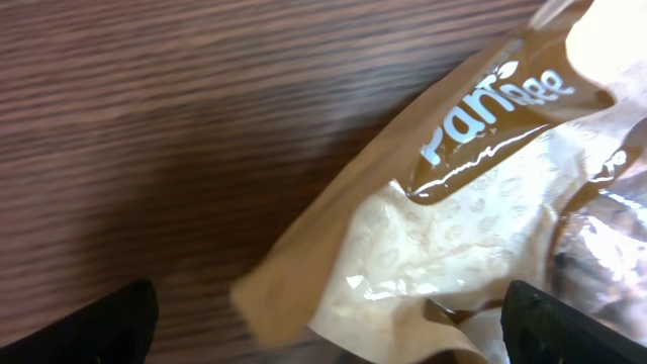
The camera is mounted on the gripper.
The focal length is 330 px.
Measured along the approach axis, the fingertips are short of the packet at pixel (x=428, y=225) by 17 mm.
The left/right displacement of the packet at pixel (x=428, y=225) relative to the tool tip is 34 mm right.
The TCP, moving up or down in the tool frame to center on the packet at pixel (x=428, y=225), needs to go 14 mm up.
